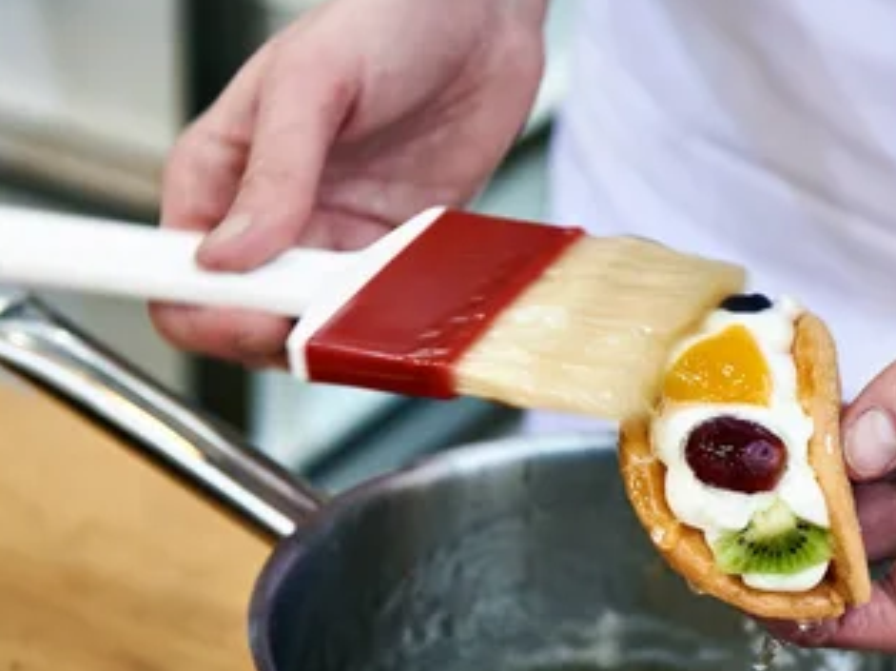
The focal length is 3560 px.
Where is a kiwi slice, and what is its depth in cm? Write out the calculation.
Position in the image: (771, 543)
Endpoints: (714, 552), (831, 538)
Apparent size = sqrt((831 - 714)**2 + (552 - 538)**2) = 118 px
Real size ~ 2.9 cm
Depth = focal length * real size / apparent size = 3560 * 2.9 / 118 = 87.5 cm
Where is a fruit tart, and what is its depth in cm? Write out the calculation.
Position in the image: (751, 463)
Endpoints: (726, 301), (777, 618)
Apparent size = sqrt((777 - 726)**2 + (618 - 301)**2) = 321 px
Real size ~ 8.0 cm
Depth = focal length * real size / apparent size = 3560 * 8.0 / 321 = 88.7 cm
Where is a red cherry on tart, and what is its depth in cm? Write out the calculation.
Position in the image: (734, 455)
Endpoints: (686, 444), (783, 466)
Apparent size = sqrt((783 - 686)**2 + (466 - 444)**2) = 99 px
Real size ~ 2.5 cm
Depth = focal length * real size / apparent size = 3560 * 2.5 / 99 = 89.9 cm
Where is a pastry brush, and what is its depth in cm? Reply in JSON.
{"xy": [372, 298], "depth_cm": 90.8}
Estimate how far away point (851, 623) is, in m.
0.89
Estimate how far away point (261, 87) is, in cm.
100.3
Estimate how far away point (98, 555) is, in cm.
108.6
